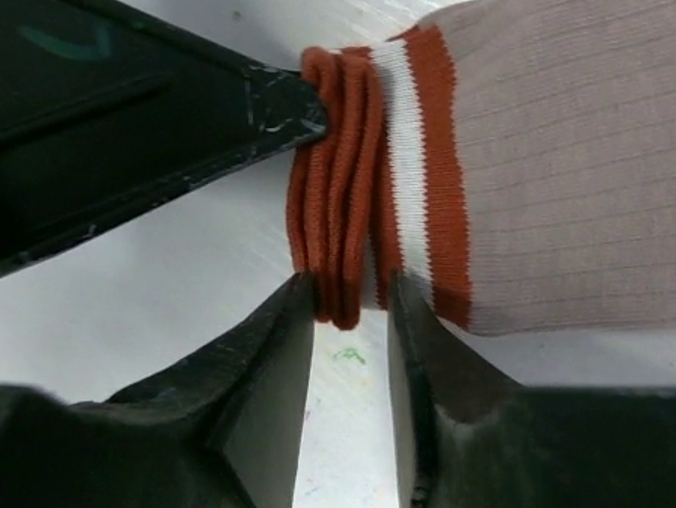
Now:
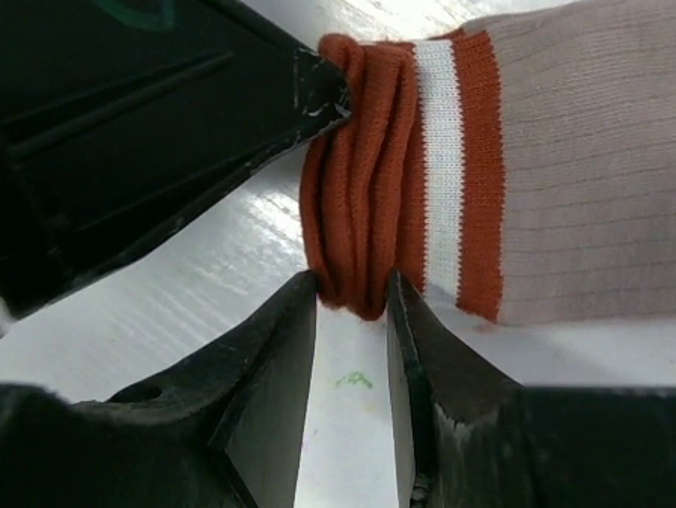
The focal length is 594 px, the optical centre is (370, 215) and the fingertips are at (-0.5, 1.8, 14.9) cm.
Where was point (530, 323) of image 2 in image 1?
[505, 332]
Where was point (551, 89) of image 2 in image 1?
[497, 80]
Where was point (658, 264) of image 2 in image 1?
[642, 267]
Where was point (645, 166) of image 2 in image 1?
[618, 156]
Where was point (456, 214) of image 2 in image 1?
[422, 219]
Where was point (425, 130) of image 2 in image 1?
[389, 134]
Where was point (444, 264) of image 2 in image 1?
[417, 270]
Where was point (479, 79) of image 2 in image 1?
[434, 76]
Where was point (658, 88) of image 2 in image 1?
[617, 66]
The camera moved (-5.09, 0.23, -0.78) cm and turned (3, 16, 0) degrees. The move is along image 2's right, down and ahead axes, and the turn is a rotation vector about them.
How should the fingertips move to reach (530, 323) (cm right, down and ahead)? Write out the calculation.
Same point in image 1: (505, 332)
Lens distortion: small
Without the rotation = (505, 332) rotated by (-3, -16, 0) degrees = (337, 362)
Parallax in x = 337 - 530 = -193 px
Pixels from centre = 337 - 370 = -33 px
Depth = (focal length * move right - pixels from centre * move ahead) / parallax = (594 * (-5.09) - (-33) * (-0.78)) / (-193) = (-3023.46 - 25.74) / (-193) = -3049.2 / (-193) = 15.8 cm
Right of the camera = (x - centre x) * depth / focal length = (530 - 370) * 15.8 / 594 = 4.3 cm
Down from the camera = (y - centre y) * depth / focal length = (323 - 215) * 15.8 / 594 = 2.9 cm
From the fingertips = (right, down, depth) - fingertips = (4.3, 2.9, 15.8) - (-0.5, 1.8, 14.9) = (4.8, 1.1, 0.9) cm
Between the fingers? maybe
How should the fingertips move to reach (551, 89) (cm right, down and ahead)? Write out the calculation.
Same point in image 1: (497, 80)
Lens distortion: small
Without the rotation = (497, 80) rotated by (-3, -16, 0) degrees = (329, 115)
Parallax in x = 329 - 551 = -222 px
Pixels from centre = 329 - 370 = -41 px
Depth = (focal length * move right - pixels from centre * move ahead) / parallax = (594 * (-5.09) - (-41) * (-0.78)) / (-222) = (-3023.46 - 31.98) / (-222) = -3055.44 / (-222) = 13.8 cm
Right of the camera = (x - centre x) * depth / focal length = (551 - 370) * 13.8 / 594 = 4.2 cm
Down from the camera = (y - centre y) * depth / focal length = (89 - 215) * 13.8 / 594 = -2.9 cm
From the fingertips = (right, down, depth) - fingertips = (4.2, -2.9, 13.8) - (-0.5, 1.8, 14.9) = (4.7, -4.7, -1.1) cm
Between the fingers? no
